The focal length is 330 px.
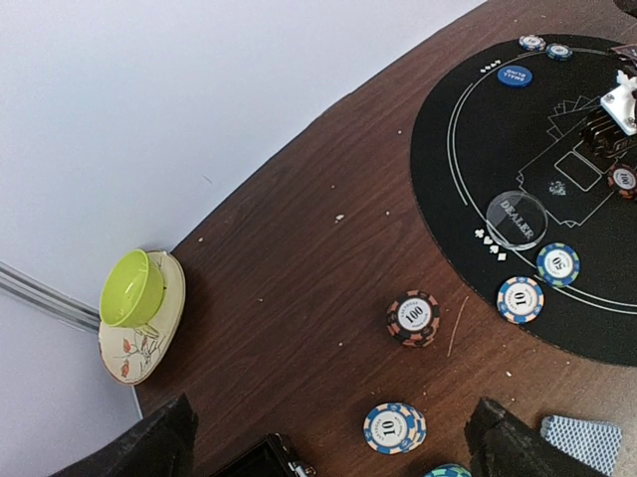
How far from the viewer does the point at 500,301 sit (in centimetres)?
25.2

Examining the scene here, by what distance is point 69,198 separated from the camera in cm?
35.3

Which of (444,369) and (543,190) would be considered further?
(543,190)

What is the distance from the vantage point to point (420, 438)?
0.229m

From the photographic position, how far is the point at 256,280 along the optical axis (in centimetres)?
38.1

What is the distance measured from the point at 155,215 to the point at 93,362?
0.255 meters

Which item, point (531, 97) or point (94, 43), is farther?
point (531, 97)

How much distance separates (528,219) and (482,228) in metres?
0.046

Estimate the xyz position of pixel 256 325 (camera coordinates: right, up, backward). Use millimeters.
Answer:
(-77, -83, -352)

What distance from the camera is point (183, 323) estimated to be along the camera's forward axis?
39.9 centimetres

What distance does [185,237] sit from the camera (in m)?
0.480

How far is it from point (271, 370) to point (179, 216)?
280mm

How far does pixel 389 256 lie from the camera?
0.326 metres

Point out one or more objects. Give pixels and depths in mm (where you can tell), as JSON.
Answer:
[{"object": "clear dealer disc", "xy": [517, 219]}, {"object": "blue button", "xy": [515, 76], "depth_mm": 360}, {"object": "plate", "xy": [129, 353], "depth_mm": 403}]

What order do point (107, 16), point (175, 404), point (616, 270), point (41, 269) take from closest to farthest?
point (175, 404), point (616, 270), point (107, 16), point (41, 269)

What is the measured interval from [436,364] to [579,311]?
0.133 meters

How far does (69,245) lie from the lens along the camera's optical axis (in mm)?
387

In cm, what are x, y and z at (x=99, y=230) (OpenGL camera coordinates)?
(-32.8, 2.7, -40.4)
